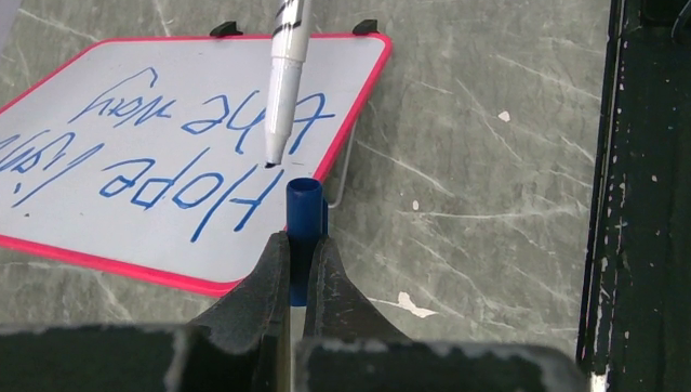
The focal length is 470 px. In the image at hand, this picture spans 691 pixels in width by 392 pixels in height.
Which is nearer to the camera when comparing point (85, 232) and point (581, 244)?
point (85, 232)

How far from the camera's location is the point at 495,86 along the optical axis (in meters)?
0.409

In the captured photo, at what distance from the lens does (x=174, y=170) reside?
0.310 metres

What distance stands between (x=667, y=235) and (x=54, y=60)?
0.666m

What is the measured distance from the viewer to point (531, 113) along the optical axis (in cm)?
39.5

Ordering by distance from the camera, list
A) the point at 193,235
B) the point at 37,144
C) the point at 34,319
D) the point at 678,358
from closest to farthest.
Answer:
1. the point at 193,235
2. the point at 678,358
3. the point at 37,144
4. the point at 34,319

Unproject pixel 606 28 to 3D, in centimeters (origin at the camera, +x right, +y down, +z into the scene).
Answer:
(21.9, -14.1, 39.7)

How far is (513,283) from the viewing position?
366 millimetres

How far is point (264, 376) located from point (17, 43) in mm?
720

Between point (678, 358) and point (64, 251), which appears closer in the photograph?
point (64, 251)

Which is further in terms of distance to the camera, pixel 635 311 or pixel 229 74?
pixel 229 74

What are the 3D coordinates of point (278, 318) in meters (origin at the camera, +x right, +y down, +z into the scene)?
(-0.012, 0.022, 0.082)

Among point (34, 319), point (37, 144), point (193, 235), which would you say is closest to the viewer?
point (193, 235)

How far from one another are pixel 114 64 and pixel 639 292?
1.655 feet

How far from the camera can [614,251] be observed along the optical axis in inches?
13.87

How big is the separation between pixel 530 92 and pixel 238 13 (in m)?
0.314

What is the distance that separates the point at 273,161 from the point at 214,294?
120mm

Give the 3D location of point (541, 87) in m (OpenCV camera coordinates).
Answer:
(0.165, -0.092, 0.399)

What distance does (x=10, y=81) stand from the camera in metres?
0.575

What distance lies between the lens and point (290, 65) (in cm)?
12.5

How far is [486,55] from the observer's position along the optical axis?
41.8 centimetres

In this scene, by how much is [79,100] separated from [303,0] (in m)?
0.374

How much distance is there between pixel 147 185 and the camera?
303mm
